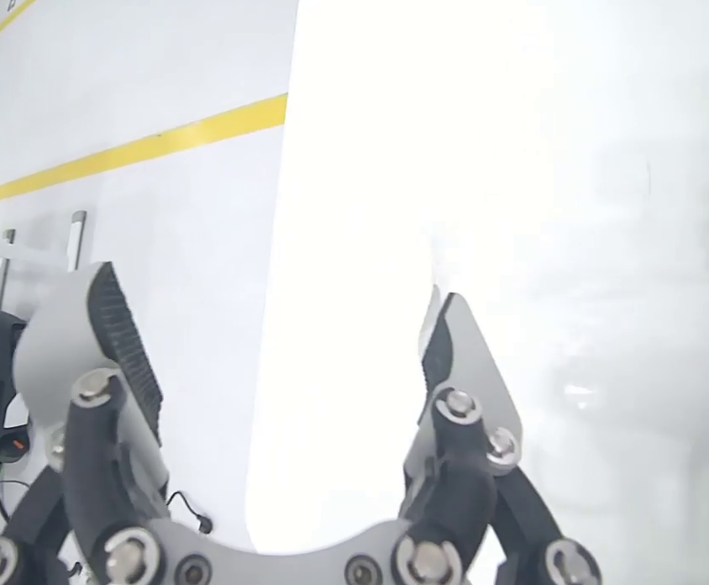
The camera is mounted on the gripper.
- which one closer to camera, pixel 653,13 or pixel 250,250? Reply in plain English.
- Between pixel 250,250 and pixel 653,13, the nearer to the camera turns out to be pixel 653,13.
- Please tell me the depth of pixel 235,79 as seen from the camera. In centimetres, please. Reply in plain English.
- Pixel 235,79 lies at roughly 130.8 cm from the camera.
- In this image, which is closer: pixel 594,36 or pixel 622,498? Reply in plain English.
- Between pixel 594,36 and pixel 622,498, the lens is nearest to pixel 622,498.
- Please determine how far apart pixel 594,36 and pixel 622,498 are. In centimetres, please. Reply in plain English.
- A straight line from pixel 594,36 to pixel 622,498 would be 29.0 cm long.
- How far do you reckon pixel 250,250 is from pixel 370,520 (centimetres)? Reply in plain English.
- Measured point to point, pixel 250,250 and pixel 370,520 are 97.1 cm apart.
- What distance is pixel 651,201 from the camera at (centimetres)? Reply in plain English.
- Along the camera's viewing axis, pixel 651,201 is 26.0 cm out.
